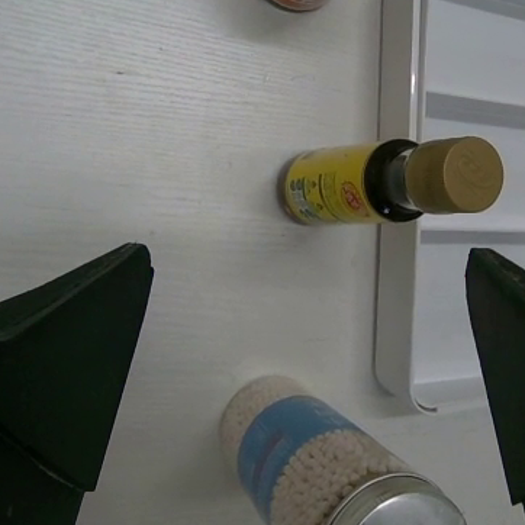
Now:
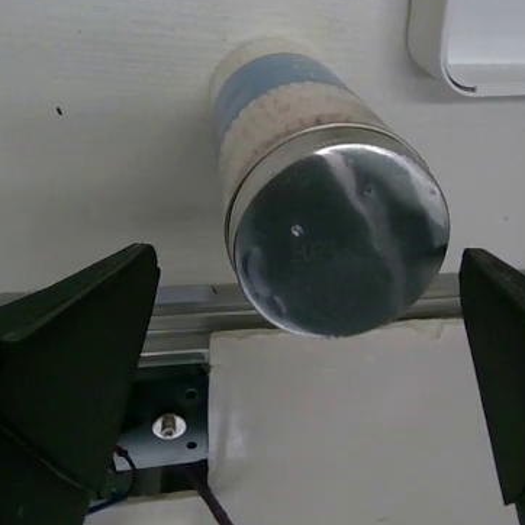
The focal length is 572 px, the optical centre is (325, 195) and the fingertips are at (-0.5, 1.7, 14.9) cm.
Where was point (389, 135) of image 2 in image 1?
[421, 478]
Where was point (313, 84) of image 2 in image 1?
[343, 432]
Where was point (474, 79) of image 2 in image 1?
[434, 399]
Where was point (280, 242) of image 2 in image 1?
out of view
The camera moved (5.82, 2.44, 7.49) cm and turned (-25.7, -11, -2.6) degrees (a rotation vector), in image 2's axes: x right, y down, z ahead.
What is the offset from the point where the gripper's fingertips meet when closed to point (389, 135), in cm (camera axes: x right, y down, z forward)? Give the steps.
In image 1: (421, 478)
Lens distortion: small
With the camera's turn undone = (421, 478) rotated by (25.7, 11, 2.6) degrees = (517, 213)
Parallax in x = 517 - 389 = 128 px
Pixels from centre = 517 - 325 = 192 px
Depth = (focal length · move right - pixels from centre · move ahead) / parallax = (572 · 5.82 - 192 · 7.49) / 128 = (3329.04 - 1438.08) / 128 = 1890.96 / 128 = 14.8 cm
Right of the camera = (x - centre x) · depth / focal length = (389 - 325) · 14.8 / 572 = 1.7 cm
Down from the camera = (y - centre y) · depth / focal length = (135 - 195) · 14.8 / 572 = -1.6 cm
Offset = (right, down, depth) - fingertips = (1.7, -1.6, 14.8) - (-0.5, 1.7, 14.9) = (2.2, -3.3, -0.1) cm
Between the fingers? no
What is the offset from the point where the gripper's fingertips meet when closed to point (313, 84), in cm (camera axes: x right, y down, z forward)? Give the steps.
In image 1: (343, 432)
Lens distortion: small
With the camera's turn undone = (343, 432) rotated by (25.7, 11, 2.6) degrees = (446, 168)
Parallax in x = 446 - 313 = 133 px
Pixels from centre = 446 - 325 = 121 px
Depth = (focal length · move right - pixels from centre · move ahead) / parallax = (572 · 5.82 - 121 · 7.49) / 133 = (3329.04 - 906.29) / 133 = 2422.75 / 133 = 18.2 cm
Right of the camera = (x - centre x) · depth / focal length = (313 - 325) · 18.2 / 572 = -0.4 cm
Down from the camera = (y - centre y) · depth / focal length = (84 - 195) · 18.2 / 572 = -3.5 cm
Offset = (right, down, depth) - fingertips = (-0.4, -3.5, 18.2) - (-0.5, 1.7, 14.9) = (0.1, -5.2, 3.3) cm
Between the fingers? no
